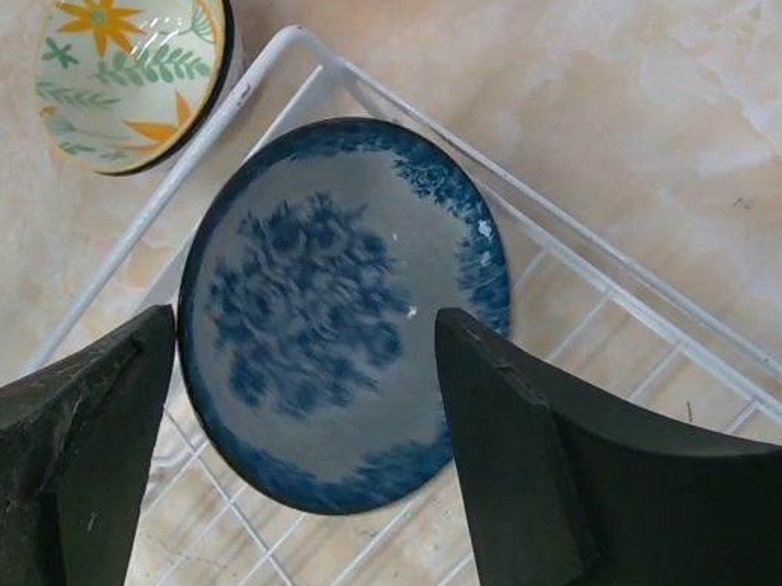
> Gripper needs to go left or right to reach the green-and-orange floral bowl at (130,61)?
left
> Project the fingertip-to-green-and-orange floral bowl at (130,61) vector onto the approach axis: how long is it (inches)? A rough figure will do. Leave out the unit.
9
